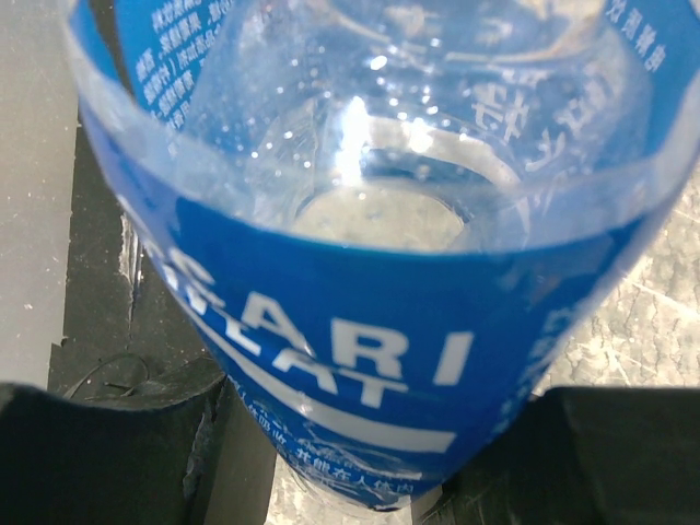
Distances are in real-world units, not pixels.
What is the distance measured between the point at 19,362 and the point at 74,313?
0.060m

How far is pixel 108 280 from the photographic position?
0.275 meters

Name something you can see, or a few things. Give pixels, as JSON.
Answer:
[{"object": "bottle", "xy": [361, 317]}]

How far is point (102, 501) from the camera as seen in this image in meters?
0.036

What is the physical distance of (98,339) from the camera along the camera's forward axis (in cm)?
27.9

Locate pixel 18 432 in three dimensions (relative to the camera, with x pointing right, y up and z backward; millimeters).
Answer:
(-26, -13, -32)

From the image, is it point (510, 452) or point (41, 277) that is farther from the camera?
point (41, 277)

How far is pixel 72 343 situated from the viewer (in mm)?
284

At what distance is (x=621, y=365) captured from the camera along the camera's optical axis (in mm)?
214

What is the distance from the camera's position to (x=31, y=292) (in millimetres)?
290

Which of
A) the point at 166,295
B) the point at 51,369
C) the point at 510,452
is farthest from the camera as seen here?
the point at 51,369

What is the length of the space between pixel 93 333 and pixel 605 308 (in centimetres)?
30.6

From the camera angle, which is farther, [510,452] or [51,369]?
[51,369]

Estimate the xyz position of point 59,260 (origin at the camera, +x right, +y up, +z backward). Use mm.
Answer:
(-199, 0, -283)

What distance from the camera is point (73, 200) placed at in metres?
0.278

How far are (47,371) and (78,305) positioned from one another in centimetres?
5.3

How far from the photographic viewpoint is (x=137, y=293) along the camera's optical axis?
27.2 cm

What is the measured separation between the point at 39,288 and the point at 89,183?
81mm
